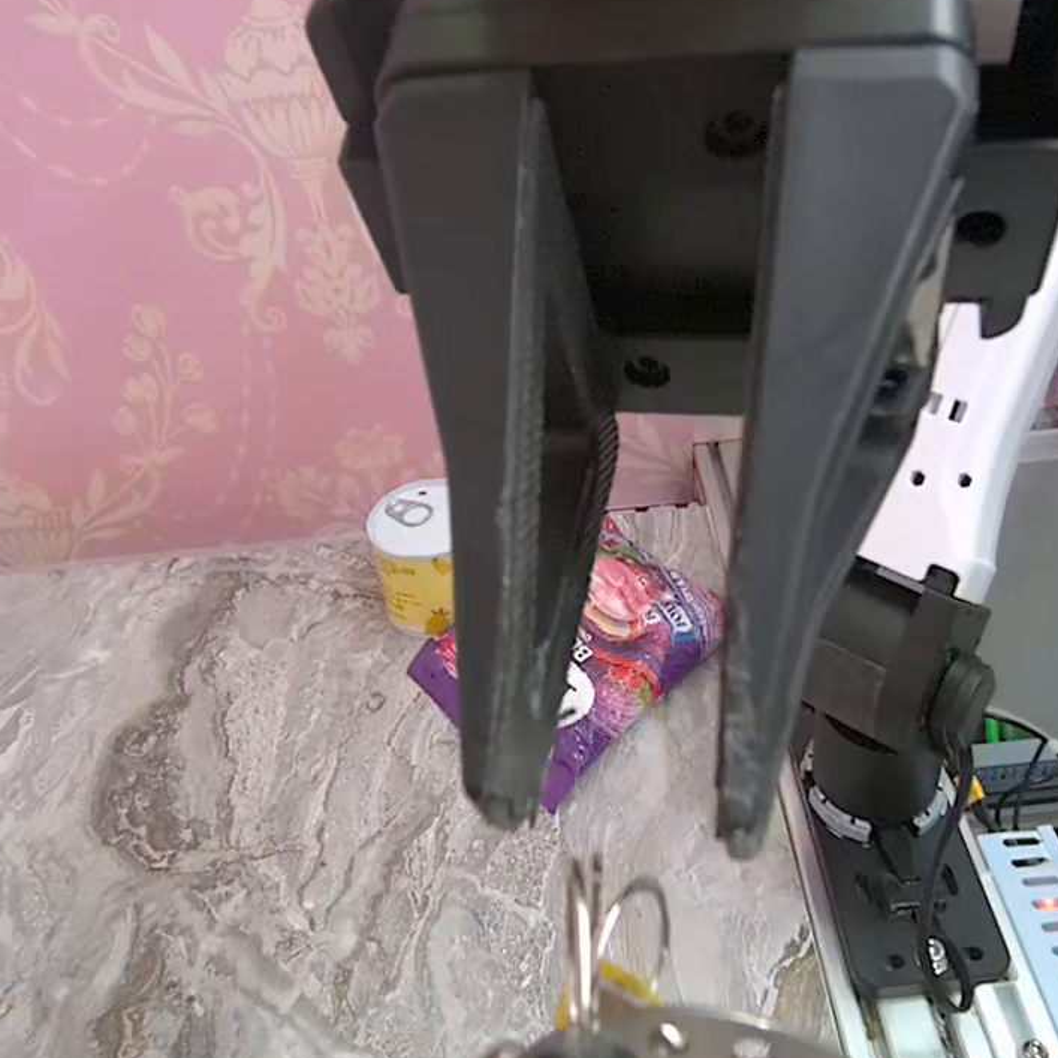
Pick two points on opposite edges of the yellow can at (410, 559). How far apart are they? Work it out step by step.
Real size ≈ 8.6 cm
Edges: (405, 485), (415, 631)
Apparent size = sqrt((415 - 405)^2 + (631 - 485)^2) = 146 px
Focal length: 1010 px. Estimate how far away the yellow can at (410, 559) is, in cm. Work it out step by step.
Distance from the camera = focal length * real size / apparent size = 1010 * 8.6 / 146 = 59.5 cm
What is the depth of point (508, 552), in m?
0.110
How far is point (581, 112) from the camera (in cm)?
12.5
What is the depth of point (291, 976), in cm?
47.3
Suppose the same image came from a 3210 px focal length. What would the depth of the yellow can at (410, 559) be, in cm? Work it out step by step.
Distance from the camera = focal length * real size / apparent size = 3210 * 8.6 / 146 = 189.1 cm
